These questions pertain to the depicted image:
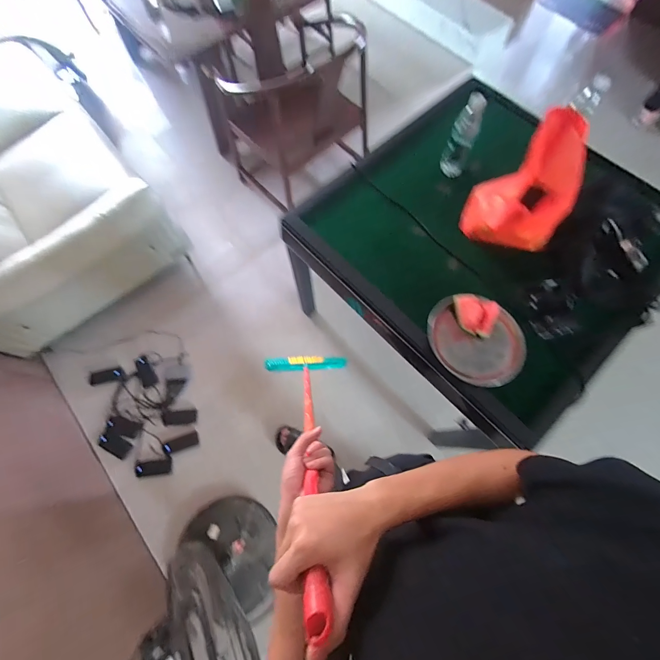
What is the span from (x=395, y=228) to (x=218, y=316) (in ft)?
3.405

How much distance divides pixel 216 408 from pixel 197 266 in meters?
0.754

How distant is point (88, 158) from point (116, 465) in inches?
58.86

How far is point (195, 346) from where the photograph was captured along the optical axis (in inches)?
63.92

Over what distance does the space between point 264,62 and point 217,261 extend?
122.4 centimetres

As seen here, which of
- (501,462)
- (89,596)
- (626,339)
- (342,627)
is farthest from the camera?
(89,596)

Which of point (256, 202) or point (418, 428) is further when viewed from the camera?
point (256, 202)

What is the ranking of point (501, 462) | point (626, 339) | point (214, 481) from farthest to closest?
point (214, 481)
point (626, 339)
point (501, 462)

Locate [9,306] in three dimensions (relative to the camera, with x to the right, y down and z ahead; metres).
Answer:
(-1.262, -0.094, 1.256)

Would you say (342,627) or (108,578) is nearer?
(342,627)

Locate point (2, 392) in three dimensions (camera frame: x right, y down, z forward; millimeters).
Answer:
(-1238, 237, 1205)

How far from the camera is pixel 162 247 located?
157.3 centimetres

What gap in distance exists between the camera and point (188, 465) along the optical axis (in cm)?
144.2

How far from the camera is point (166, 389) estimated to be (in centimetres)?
155.2

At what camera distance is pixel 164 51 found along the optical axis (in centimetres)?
166.3

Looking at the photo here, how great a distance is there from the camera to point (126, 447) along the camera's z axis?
4.819 feet

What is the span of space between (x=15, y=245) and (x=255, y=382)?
3.787 ft

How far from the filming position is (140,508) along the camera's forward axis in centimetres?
136.9

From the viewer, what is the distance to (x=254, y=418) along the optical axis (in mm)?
1564

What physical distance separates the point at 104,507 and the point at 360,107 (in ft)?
6.801

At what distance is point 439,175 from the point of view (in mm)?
1048

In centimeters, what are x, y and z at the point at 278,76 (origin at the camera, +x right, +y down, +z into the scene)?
(-30.6, -151.8, 191.3)

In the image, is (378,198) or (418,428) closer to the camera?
(378,198)
